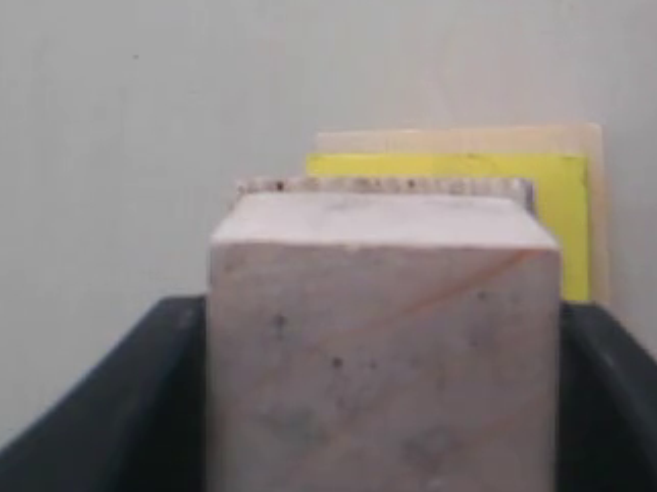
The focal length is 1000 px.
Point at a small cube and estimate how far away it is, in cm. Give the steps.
Pixel: (386, 327)
Edges: (208, 386), (555, 389)
Span in the image = √((555 − 208)² + (389 − 386)²) = 347 px
Actual span ≈ 3.7 cm
Depth = focal length × actual span / span in the image = 1000 × 3.7 / 347 = 10.7 cm
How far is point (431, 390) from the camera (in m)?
0.09
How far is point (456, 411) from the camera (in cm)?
9.0
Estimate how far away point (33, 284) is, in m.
0.38
